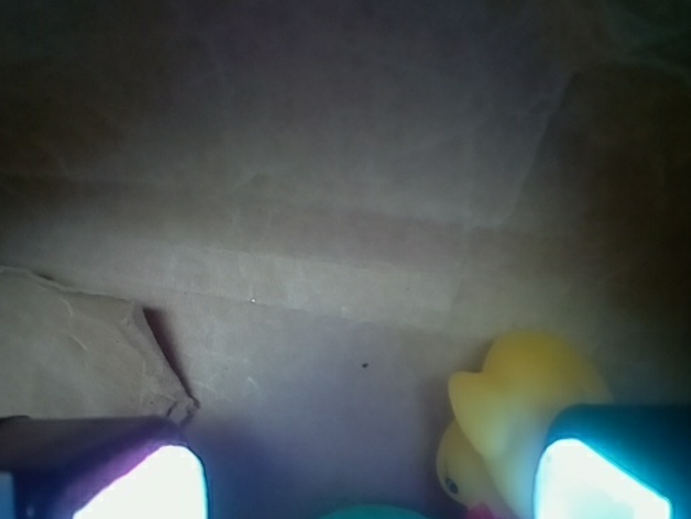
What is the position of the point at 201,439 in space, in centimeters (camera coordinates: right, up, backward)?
(-2.6, -3.2, -7.9)

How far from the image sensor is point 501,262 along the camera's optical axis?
0.267 feet

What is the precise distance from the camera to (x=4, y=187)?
85mm

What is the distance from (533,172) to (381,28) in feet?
0.124

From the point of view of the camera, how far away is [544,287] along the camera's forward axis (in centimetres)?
8.0

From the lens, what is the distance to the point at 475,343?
81 millimetres

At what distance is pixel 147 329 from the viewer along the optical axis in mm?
81

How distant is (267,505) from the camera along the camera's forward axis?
0.076 metres

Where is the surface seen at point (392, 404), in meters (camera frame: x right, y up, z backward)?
(0.008, -0.025, -0.078)

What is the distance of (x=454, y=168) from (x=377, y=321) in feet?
0.101

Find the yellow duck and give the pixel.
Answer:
(509, 426)

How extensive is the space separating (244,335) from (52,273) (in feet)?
0.128

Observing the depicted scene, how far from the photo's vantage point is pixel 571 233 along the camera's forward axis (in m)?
0.080

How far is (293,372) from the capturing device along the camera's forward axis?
7.9 cm

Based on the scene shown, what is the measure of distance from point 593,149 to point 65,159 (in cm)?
9.8
